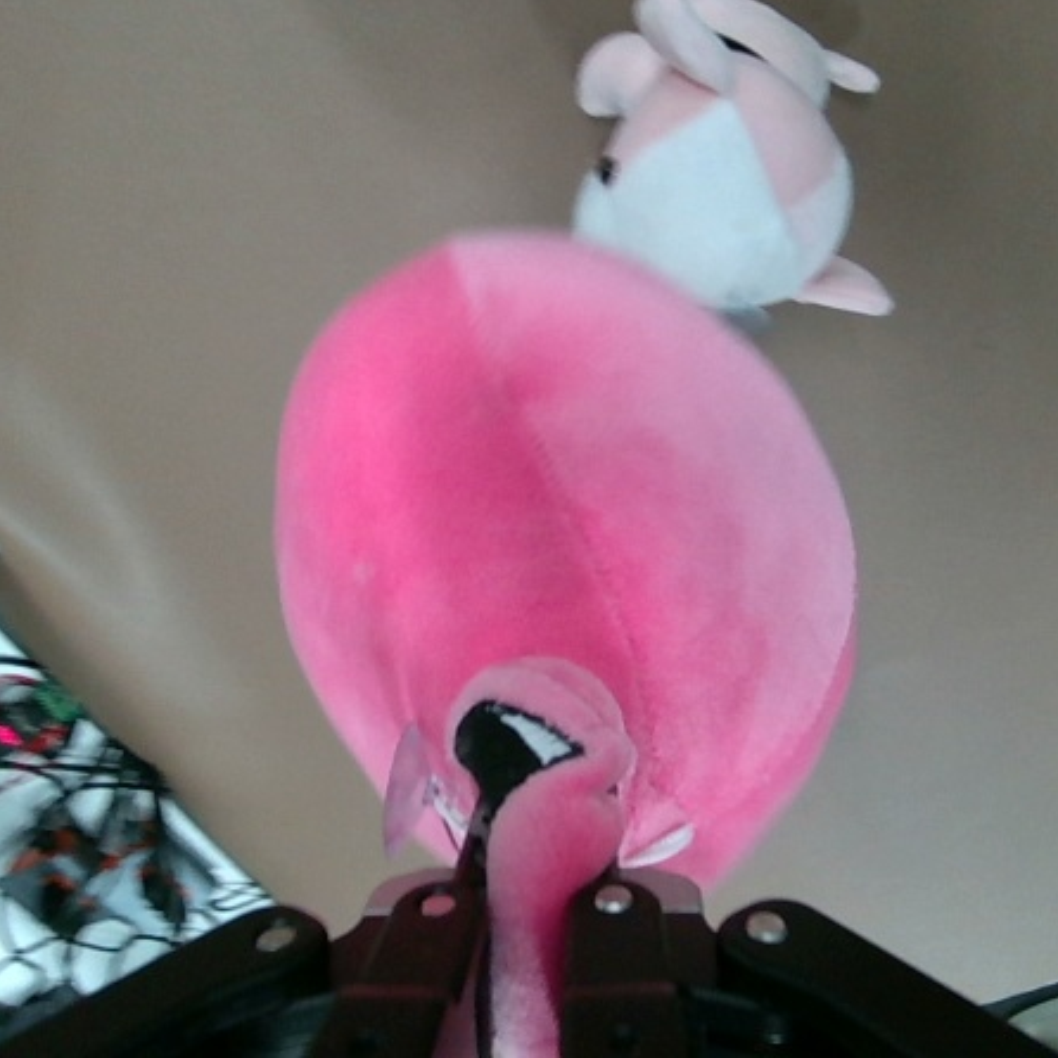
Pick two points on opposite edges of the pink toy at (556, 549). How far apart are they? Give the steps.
Physical size ≈ 13.9 cm
Edges: (411, 262), (720, 871)
Size in the image = √((720 − 411)² + (871 − 262)²) = 683 px
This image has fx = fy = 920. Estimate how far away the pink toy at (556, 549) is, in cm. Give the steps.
Distance from the camera = focal length × physical size ÷ size in the image = 920 × 13.9 ÷ 683 = 18.7 cm
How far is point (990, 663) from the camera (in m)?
0.791
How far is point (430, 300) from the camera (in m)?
0.189
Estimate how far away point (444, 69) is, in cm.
45.2
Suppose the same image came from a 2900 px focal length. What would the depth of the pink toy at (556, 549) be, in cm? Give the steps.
Distance from the camera = focal length × physical size ÷ size in the image = 2900 × 13.9 ÷ 683 = 59.0 cm
